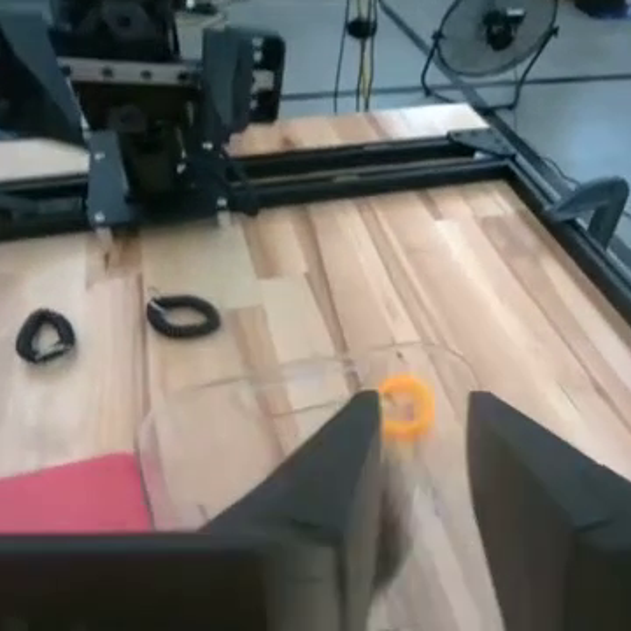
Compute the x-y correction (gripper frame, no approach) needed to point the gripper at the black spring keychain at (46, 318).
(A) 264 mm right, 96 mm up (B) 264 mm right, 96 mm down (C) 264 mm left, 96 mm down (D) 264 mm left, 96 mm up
C
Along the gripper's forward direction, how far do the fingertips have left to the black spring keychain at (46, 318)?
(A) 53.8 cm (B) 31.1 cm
B
